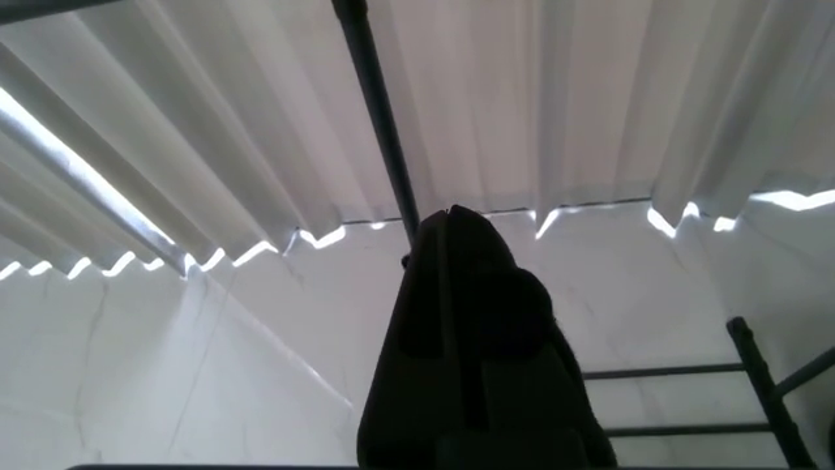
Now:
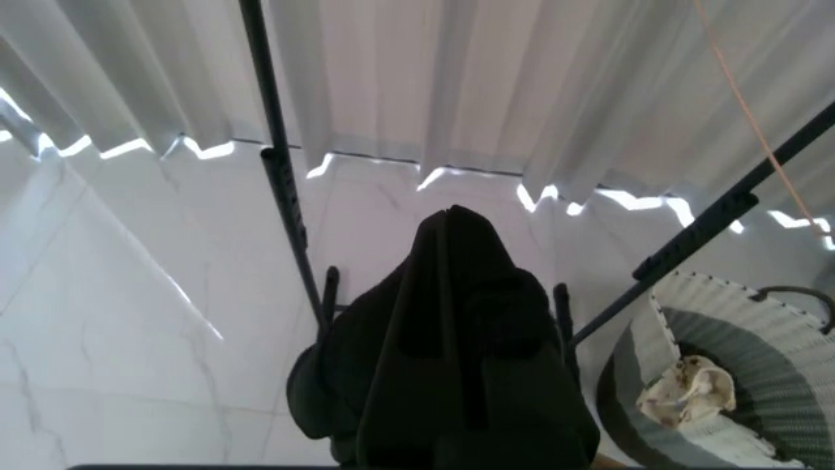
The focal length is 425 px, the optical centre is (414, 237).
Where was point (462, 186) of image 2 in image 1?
[583, 223]
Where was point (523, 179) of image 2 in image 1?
[653, 202]
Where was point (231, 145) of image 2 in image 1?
[343, 229]
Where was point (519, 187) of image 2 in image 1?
[650, 212]
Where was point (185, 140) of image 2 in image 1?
[301, 233]
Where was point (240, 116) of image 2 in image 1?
[347, 200]
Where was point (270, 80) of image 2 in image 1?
[408, 188]
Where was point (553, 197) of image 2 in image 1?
[695, 215]
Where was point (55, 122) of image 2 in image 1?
[195, 242]
